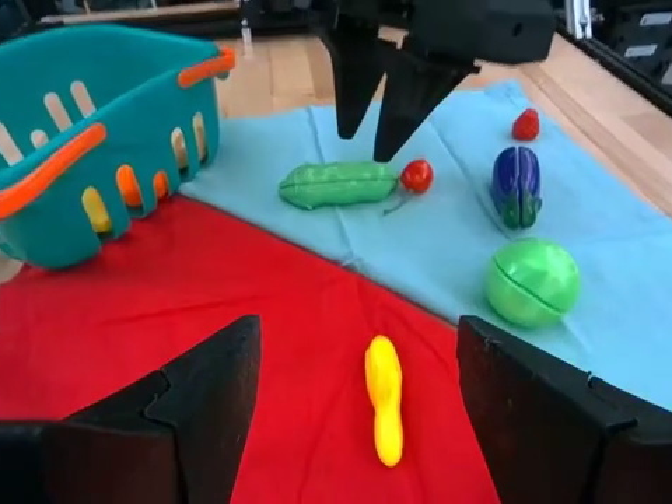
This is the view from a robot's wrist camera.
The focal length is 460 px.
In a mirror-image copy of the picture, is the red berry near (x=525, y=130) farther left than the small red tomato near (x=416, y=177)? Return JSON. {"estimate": "yes"}
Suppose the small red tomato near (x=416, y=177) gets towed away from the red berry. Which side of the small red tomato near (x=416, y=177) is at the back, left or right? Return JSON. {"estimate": "right"}
